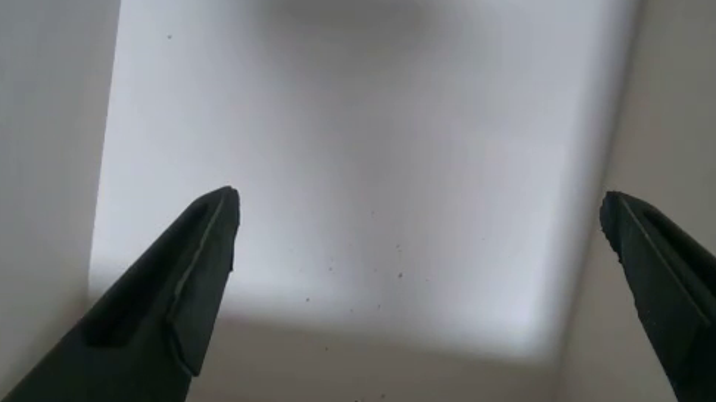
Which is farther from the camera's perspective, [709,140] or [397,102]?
[397,102]

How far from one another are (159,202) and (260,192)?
0.212ft

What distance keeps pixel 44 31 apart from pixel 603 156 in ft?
1.04

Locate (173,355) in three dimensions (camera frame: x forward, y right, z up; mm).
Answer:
(89, -34, -28)

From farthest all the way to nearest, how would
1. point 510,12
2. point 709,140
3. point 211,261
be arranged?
point 510,12 > point 709,140 > point 211,261

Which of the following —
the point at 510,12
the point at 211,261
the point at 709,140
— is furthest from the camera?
the point at 510,12

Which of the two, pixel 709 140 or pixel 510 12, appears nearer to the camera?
pixel 709 140

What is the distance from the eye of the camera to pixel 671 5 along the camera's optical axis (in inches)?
10.14

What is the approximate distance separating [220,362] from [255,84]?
18.7cm

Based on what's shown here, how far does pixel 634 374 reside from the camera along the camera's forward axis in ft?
0.77

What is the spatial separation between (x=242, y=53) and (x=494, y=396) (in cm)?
28.5

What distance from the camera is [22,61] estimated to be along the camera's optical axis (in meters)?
0.23

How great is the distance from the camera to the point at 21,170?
245mm

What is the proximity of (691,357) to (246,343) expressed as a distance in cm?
28.5

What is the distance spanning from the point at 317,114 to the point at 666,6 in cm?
21.6

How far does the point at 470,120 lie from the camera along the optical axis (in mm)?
318

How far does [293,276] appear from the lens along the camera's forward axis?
32.7 centimetres

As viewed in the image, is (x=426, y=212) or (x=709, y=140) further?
(x=426, y=212)

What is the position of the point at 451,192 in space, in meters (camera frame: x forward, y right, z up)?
(0.327, 0.064, 0.006)

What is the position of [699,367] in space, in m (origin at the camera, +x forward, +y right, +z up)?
(0.084, 0.063, -0.031)

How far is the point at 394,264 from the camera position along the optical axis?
327 millimetres

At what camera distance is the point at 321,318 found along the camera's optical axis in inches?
12.87

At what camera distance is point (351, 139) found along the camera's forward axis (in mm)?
325
